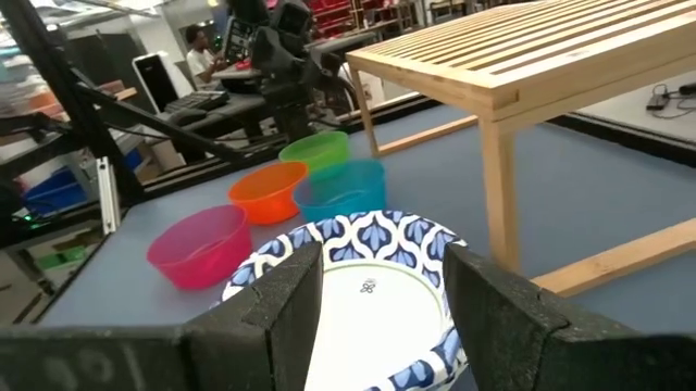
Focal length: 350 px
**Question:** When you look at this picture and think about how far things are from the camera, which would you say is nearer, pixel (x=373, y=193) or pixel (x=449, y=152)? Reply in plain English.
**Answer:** Going with pixel (x=373, y=193).

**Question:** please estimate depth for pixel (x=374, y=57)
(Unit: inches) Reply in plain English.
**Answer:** Its depth is about 15.4 inches.

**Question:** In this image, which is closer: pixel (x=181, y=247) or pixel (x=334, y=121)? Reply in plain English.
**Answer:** I'd say pixel (x=181, y=247).

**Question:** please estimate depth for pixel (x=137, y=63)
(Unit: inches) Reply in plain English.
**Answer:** That's 67.5 inches.

